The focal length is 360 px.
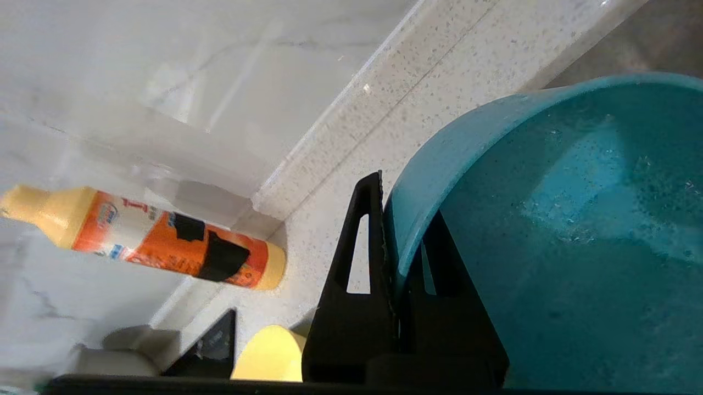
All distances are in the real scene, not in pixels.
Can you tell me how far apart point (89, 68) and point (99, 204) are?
0.11 metres

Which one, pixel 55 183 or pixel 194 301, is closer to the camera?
pixel 55 183

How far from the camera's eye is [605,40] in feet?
0.73

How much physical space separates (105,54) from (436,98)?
0.903ft

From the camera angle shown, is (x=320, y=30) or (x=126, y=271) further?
(x=126, y=271)

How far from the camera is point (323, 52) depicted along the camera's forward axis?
0.31 meters

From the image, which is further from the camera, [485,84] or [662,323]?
[485,84]

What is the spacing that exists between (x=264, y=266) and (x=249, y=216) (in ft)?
0.26

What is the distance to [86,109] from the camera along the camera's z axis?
0.31 metres

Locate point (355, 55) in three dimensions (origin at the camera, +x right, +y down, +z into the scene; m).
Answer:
(0.003, -0.131, 0.320)

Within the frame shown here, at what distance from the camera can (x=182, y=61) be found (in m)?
0.30

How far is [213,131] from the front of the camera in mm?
348

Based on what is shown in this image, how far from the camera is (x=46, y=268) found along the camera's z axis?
45.4 centimetres

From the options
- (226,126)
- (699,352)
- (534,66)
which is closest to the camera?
(699,352)

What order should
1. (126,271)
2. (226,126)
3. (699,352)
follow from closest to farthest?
(699,352) < (226,126) < (126,271)

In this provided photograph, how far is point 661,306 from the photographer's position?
12.7 cm

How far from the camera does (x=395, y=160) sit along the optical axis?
12.76 inches

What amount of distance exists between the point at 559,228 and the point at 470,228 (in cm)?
3.8

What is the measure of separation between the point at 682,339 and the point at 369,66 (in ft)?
0.94

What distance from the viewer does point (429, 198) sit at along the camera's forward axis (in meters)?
0.09

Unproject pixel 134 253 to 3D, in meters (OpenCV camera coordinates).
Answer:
(-0.191, 0.046, 0.310)

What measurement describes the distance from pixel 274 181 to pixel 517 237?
29.7 cm

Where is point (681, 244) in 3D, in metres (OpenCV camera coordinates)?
(0.118, 0.016, 0.126)
